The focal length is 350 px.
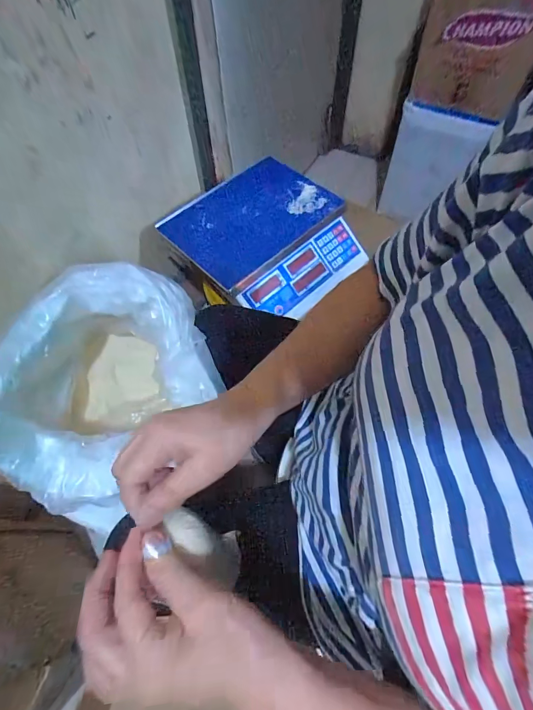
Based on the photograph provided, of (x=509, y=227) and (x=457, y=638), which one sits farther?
(x=509, y=227)

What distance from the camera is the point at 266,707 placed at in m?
0.193

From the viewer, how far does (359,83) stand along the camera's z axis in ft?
3.103

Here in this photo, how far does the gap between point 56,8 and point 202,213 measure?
1.037ft

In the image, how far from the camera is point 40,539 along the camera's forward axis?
0.568m

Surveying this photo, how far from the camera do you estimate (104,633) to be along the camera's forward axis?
205 mm

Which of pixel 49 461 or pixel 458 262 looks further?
pixel 49 461

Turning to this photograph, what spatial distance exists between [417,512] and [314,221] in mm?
598

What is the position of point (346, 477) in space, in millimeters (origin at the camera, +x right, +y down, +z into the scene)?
(68, 104, 295)

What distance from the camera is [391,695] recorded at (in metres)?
0.218

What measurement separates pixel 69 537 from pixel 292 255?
2.062ft

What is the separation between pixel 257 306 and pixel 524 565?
0.518 metres

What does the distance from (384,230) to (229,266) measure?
2.786 feet

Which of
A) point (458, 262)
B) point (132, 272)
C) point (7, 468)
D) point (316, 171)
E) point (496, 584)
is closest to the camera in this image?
point (496, 584)

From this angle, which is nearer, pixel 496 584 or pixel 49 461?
pixel 496 584

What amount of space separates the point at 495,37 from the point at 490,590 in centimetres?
101.8

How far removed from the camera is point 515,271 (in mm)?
180

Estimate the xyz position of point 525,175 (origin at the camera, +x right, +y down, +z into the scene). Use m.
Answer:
(0.133, -0.092, 0.178)

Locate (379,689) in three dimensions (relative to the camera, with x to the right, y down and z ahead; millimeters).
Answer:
(71, 211, 219)

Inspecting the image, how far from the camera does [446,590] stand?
0.528 ft

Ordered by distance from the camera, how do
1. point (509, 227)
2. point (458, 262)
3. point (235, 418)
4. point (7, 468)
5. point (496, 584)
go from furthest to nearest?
point (7, 468) → point (235, 418) → point (458, 262) → point (509, 227) → point (496, 584)

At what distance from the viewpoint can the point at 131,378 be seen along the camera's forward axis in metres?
0.690

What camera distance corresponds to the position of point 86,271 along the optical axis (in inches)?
20.81
